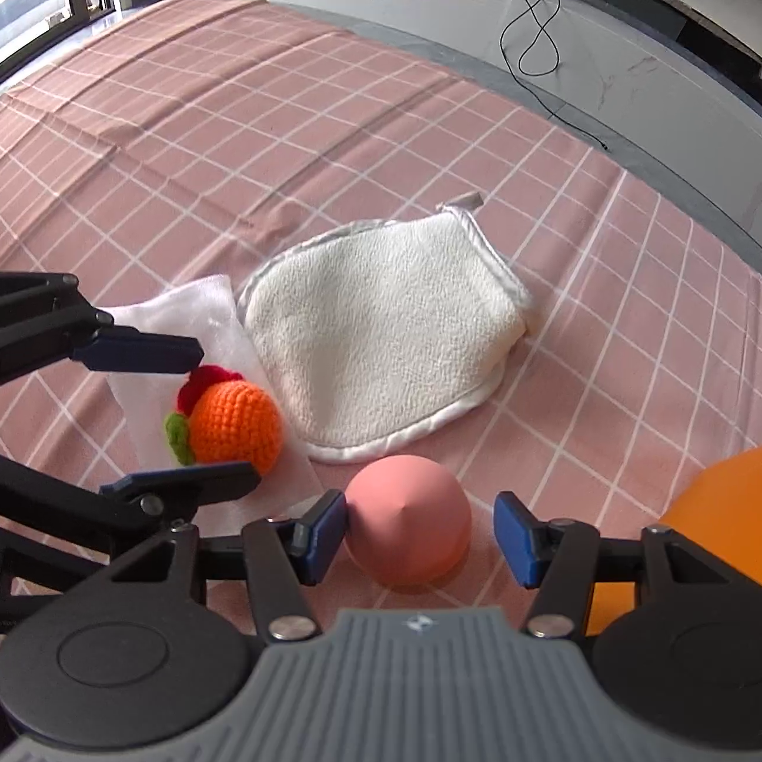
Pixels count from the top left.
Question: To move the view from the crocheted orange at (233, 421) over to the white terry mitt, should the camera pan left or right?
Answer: right

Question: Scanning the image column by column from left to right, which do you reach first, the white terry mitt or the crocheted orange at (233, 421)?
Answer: the crocheted orange

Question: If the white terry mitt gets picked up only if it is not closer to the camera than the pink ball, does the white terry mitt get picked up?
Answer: yes

